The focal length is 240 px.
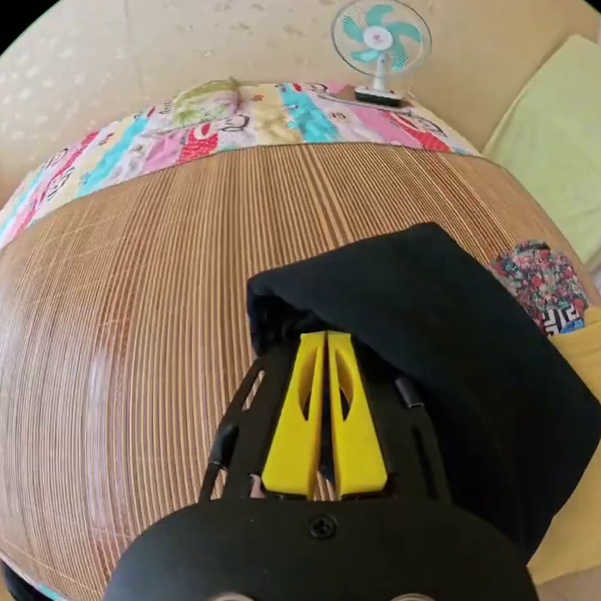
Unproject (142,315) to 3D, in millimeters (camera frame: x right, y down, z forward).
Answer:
(-223, 13, 303)

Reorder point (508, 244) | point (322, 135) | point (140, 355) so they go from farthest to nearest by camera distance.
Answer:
point (322, 135)
point (508, 244)
point (140, 355)

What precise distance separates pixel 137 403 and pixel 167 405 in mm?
45

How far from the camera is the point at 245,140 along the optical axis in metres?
0.579

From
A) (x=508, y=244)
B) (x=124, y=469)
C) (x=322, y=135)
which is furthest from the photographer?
(x=322, y=135)

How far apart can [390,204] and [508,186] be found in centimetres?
50.4

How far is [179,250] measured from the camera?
14.38 inches

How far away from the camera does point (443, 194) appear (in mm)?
456

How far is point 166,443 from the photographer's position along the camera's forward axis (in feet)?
0.713

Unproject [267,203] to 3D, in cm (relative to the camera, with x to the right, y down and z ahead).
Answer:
(-6.0, -17.2, 41.5)

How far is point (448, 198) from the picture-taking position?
45.0cm

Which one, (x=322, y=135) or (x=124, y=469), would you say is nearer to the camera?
(x=124, y=469)

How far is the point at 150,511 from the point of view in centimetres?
17.3

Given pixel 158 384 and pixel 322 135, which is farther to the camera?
pixel 322 135

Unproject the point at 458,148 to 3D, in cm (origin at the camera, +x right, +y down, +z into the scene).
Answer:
(50.0, -53.4, 62.1)

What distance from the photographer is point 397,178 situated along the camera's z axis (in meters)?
0.475

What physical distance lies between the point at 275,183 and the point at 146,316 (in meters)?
0.330

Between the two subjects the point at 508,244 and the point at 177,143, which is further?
the point at 177,143

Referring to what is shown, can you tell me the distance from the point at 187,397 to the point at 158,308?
13.5 centimetres

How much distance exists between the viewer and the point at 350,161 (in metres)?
0.503

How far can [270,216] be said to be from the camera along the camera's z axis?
395 mm

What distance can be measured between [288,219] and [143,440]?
375 mm

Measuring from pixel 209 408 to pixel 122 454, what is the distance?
0.134m
